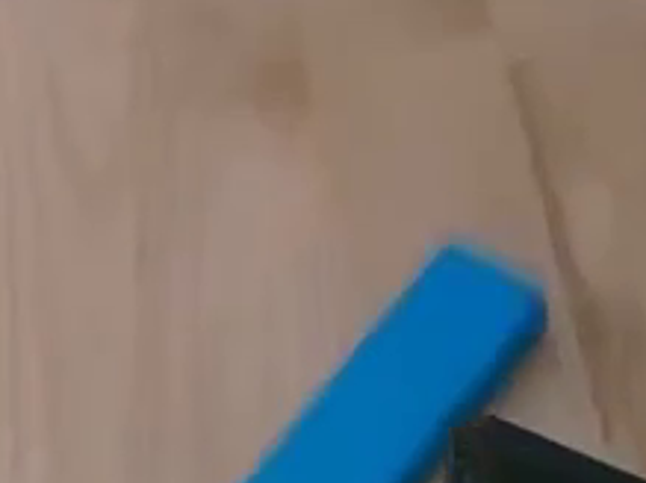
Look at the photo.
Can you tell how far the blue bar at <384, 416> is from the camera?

approx. 19.0 centimeters

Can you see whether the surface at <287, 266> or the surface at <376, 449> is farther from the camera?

the surface at <287, 266>

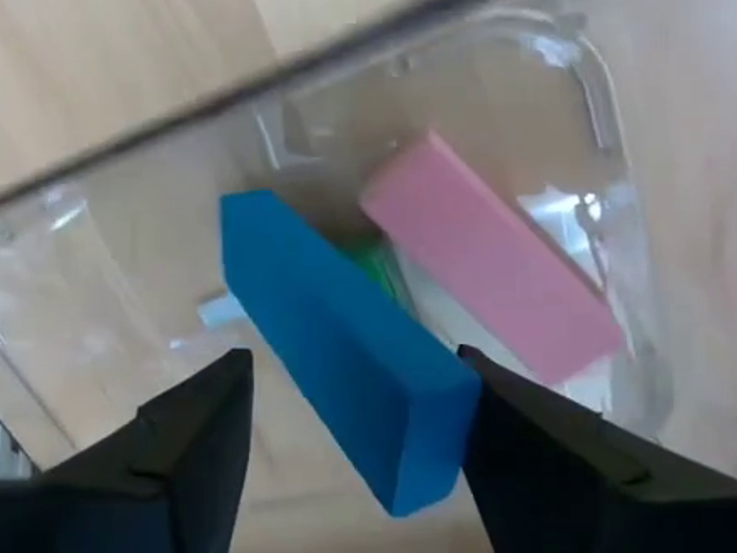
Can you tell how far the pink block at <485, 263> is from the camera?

approx. 14.2 centimeters

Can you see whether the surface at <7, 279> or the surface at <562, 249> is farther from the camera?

the surface at <7, 279>

